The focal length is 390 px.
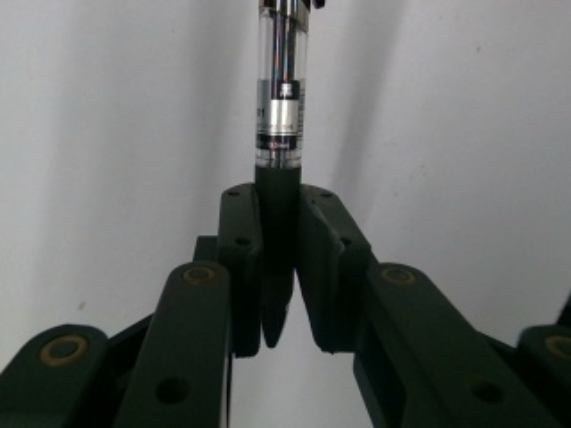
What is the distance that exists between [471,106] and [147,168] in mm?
138

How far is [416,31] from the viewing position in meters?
0.157

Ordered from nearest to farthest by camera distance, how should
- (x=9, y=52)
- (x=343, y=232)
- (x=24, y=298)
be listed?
(x=343, y=232) → (x=9, y=52) → (x=24, y=298)

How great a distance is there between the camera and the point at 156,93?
16.0 cm

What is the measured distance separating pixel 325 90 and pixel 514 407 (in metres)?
0.134

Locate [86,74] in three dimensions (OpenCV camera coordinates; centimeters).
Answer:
(-8.5, -6.0, 15.8)

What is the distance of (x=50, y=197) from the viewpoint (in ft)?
0.556

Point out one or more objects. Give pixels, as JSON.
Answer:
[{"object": "pen", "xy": [279, 107]}]

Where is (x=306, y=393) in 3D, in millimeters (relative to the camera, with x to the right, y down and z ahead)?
(10, 88, 191)

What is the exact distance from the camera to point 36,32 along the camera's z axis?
15.4 cm

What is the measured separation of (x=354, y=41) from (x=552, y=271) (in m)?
0.131

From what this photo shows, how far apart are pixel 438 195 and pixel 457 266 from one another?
3.4cm

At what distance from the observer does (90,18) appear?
153 mm

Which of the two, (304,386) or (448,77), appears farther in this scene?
(304,386)

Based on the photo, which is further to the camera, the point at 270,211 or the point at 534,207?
the point at 534,207

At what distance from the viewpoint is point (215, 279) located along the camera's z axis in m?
0.072

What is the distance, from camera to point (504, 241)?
0.176 meters

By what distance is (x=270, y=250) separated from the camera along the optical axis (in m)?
0.102
